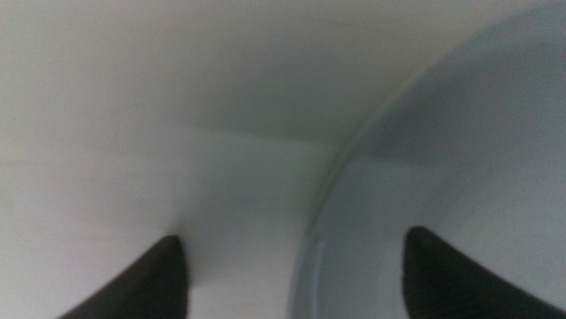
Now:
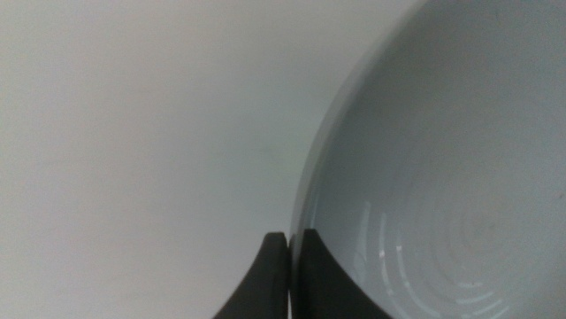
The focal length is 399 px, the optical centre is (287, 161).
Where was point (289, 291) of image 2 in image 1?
on the gripper
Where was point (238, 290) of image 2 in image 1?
on the gripper
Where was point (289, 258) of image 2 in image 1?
on the gripper
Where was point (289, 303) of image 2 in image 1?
on the gripper
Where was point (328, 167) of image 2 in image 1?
moved
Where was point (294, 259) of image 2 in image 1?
on the gripper
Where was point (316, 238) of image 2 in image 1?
on the gripper
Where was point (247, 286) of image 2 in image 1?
on the gripper
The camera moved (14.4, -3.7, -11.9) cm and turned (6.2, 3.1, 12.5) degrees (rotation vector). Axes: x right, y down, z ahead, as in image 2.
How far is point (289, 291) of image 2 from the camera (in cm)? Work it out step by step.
Match in image 1: it moves with the camera, so can't triangulate
Depth ≈ 10.4 cm
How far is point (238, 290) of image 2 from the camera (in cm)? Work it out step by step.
Match in image 1: it moves with the camera, so can't triangulate
Depth ≈ 8.4 cm
